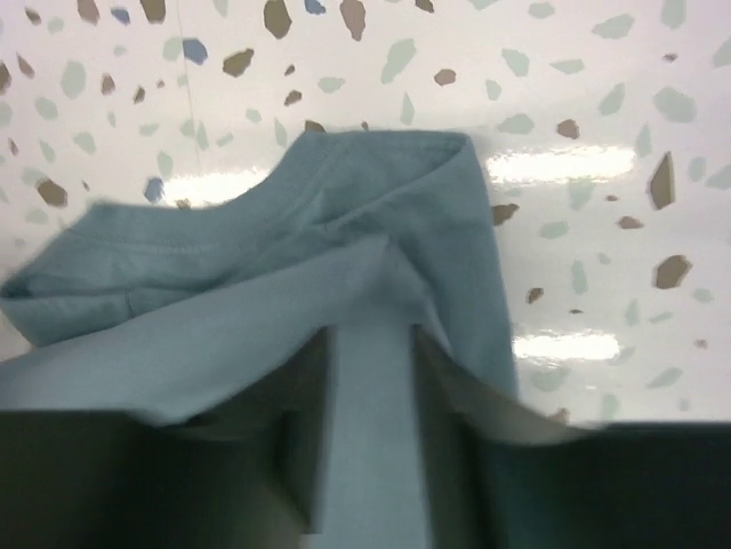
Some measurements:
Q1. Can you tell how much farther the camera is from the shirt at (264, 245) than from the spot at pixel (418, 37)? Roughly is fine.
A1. about 3 centimetres

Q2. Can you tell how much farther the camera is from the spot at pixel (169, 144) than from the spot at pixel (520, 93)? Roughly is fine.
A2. about 4 centimetres

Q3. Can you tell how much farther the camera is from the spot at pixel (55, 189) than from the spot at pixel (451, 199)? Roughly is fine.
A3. about 5 centimetres

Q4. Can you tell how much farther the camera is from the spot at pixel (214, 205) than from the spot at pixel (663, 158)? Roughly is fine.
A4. about 5 centimetres

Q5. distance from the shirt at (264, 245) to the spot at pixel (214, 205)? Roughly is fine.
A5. about 4 centimetres

